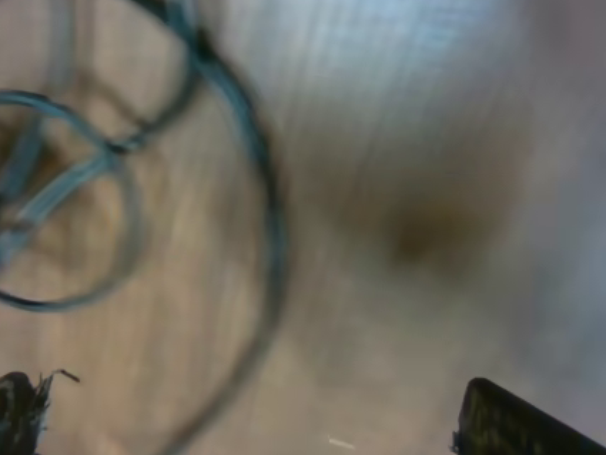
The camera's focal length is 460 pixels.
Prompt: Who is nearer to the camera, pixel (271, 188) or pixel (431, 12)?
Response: pixel (431, 12)

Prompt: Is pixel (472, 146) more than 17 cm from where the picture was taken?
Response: no

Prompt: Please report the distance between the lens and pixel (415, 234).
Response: 12.8 cm

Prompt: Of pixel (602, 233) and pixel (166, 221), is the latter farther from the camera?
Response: yes

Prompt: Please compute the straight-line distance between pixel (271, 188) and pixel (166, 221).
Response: 4.3 cm

